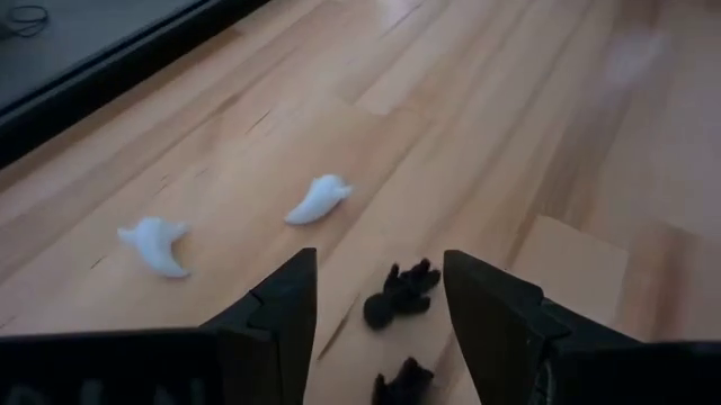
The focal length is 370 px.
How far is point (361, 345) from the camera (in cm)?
13.8
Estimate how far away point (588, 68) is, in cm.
24.0
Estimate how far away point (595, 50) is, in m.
0.253
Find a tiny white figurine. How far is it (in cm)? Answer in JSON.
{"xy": [329, 190], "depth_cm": 17.2}
